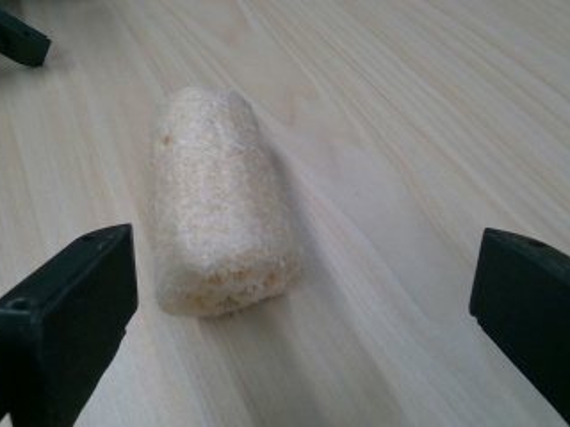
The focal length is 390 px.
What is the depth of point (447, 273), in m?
0.155
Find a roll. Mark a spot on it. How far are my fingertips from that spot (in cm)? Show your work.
Where the fingertips would meet: pixel (295, 235), depth ≈ 11.2 cm
Roll: pixel (221, 214), depth ≈ 11.8 cm
Ahead = object depth - fingertip depth = 11.8 - 11.2 = 0.6 cm
Right of the fingertips ≈ -2.2 cm
Down from the fingertips ≈ -0.6 cm
Total distance = sqrt(ahead^2 + right^2 + down^2) = sqrt(0.6^2 + (-2.2)^2 + (-0.6)^2) = 2.4 cm
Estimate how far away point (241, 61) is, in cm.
22.9
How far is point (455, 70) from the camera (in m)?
0.216
